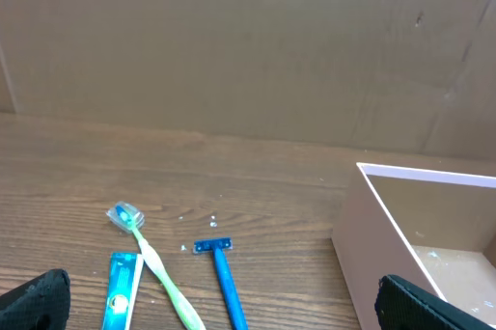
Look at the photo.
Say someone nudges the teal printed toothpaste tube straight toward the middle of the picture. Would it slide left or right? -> right
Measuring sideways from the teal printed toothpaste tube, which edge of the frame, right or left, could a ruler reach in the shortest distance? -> left
